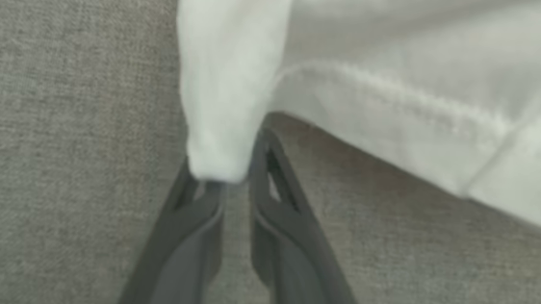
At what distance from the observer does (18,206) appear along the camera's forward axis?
0.107 m

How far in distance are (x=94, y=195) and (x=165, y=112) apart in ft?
0.091

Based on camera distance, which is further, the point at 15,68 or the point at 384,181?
the point at 384,181

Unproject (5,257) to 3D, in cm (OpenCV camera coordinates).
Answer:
(-6.2, 2.5, 10.4)

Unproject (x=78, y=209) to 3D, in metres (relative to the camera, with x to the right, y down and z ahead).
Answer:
(-0.047, 0.014, 0.111)

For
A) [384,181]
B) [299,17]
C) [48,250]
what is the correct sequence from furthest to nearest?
[384,181], [48,250], [299,17]

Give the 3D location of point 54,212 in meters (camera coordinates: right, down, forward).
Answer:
(-0.052, 0.015, 0.109)

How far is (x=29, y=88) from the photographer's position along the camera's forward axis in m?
0.112

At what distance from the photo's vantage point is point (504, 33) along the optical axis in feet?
0.299

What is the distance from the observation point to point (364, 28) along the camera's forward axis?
0.089 meters

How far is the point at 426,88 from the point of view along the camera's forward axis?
9.8cm

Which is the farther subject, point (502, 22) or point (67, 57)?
point (67, 57)

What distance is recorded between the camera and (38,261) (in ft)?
0.349

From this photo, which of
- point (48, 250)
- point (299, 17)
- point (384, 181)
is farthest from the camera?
point (384, 181)

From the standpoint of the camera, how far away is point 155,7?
0.126 m

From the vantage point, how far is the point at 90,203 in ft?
0.367

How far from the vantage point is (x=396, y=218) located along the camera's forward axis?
13.5 cm

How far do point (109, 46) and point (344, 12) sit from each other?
0.217 feet

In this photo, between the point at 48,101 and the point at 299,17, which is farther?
the point at 48,101

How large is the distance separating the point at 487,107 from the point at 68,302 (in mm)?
101

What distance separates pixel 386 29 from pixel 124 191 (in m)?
0.071

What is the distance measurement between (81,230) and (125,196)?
0.013 meters
